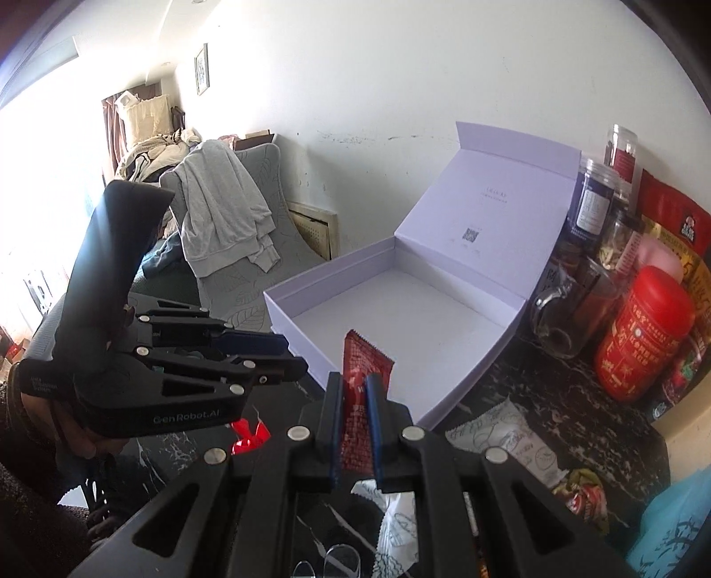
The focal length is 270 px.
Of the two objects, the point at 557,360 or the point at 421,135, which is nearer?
the point at 557,360

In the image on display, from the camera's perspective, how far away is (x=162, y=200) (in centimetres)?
7.5

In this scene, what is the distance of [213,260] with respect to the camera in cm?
75.2

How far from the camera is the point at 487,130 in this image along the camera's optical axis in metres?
0.336

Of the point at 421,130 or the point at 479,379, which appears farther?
the point at 421,130

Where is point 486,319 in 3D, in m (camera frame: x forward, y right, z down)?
(0.333, 0.175, 0.015)

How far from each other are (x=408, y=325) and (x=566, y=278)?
201 mm

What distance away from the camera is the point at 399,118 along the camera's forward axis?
54.8 centimetres

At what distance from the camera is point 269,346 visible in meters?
0.195

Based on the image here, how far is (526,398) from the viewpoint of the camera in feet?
0.785

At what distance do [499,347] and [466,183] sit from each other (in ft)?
0.867

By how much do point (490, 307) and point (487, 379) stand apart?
10.0 cm

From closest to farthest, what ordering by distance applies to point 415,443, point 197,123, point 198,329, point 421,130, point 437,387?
point 415,443 < point 198,329 < point 437,387 < point 421,130 < point 197,123

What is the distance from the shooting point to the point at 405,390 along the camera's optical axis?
26.1 centimetres

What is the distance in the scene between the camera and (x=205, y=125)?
1462mm

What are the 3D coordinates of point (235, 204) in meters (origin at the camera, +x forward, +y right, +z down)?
(0.768, -0.374, -0.326)

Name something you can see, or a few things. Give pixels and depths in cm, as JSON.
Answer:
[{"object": "red snack packet", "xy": [358, 380], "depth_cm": 12.1}]

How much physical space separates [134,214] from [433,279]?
0.368m
